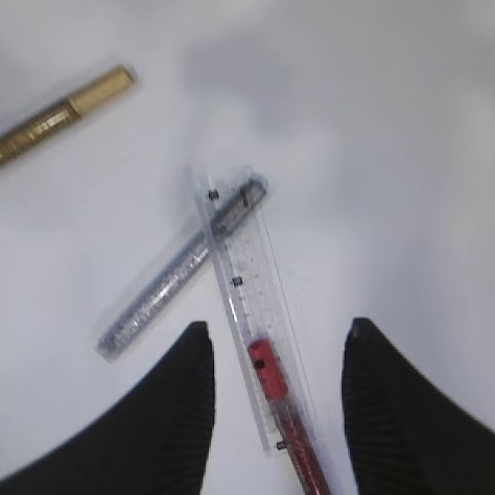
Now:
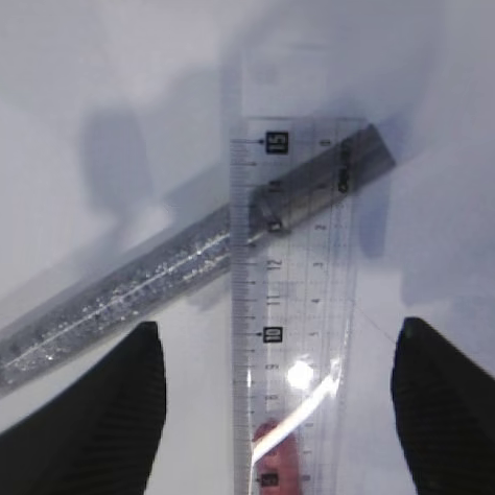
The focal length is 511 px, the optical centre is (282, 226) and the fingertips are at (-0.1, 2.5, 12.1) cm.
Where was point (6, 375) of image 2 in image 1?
[117, 342]
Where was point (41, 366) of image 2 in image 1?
[134, 331]
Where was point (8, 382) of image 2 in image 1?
[119, 346]
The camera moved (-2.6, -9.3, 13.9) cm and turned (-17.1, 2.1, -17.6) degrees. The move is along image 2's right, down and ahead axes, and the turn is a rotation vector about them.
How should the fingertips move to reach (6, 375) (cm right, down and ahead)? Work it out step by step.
In image 1: (117, 342)
Lens distortion: small
With the camera's turn undone = (117, 342) rotated by (17.1, -2.1, 17.6) degrees = (93, 132)
Parallax in y = 132 − 375 = -243 px
Pixels from centre = 132 − 226 = -94 px
Depth = (focal length × move down − pixels from centre × move ahead) ÷ parallax = (511 × (-9.3) − (-94) × 13.9) ÷ (-243) = (-4752.3 − (-1306.6)) ÷ (-243) = -3445.7 ÷ (-243) = 14.2 cm
Right of the camera = (x − centre x) × depth ÷ focal length = (6 − 282) × 14.2 ÷ 511 = -7.7 cm
Down from the camera = (y − centre y) × depth ÷ focal length = (375 − 226) × 14.2 ÷ 511 = 4.1 cm
Offset = (right, down, depth) − fingertips = (-7.7, 4.1, 14.2) − (-0.1, 2.5, 12.1) = (-7.6, 1.6, 2.1) cm
Between the fingers? no
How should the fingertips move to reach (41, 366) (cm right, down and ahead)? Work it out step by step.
In image 1: (134, 331)
Lens distortion: small
With the camera's turn undone = (134, 331) rotated by (17.1, -2.1, 17.6) degrees = (112, 127)
Parallax in y = 127 − 366 = -239 px
Pixels from centre = 127 − 226 = -99 px
Depth = (focal length × move down − pixels from centre × move ahead) ÷ parallax = (511 × (-9.3) − (-99) × 13.9) ÷ (-239) = (-4752.3 − (-1376.1)) ÷ (-239) = -3376.2 ÷ (-239) = 14.1 cm
Right of the camera = (x − centre x) × depth ÷ focal length = (41 − 282) × 14.1 ÷ 511 = -6.6 cm
Down from the camera = (y − centre y) × depth ÷ focal length = (366 − 226) × 14.1 ÷ 511 = 3.9 cm
Offset = (right, down, depth) − fingertips = (-6.6, 3.9, 14.1) − (-0.1, 2.5, 12.1) = (-6.5, 1.4, 2.0) cm
Between the fingers? no
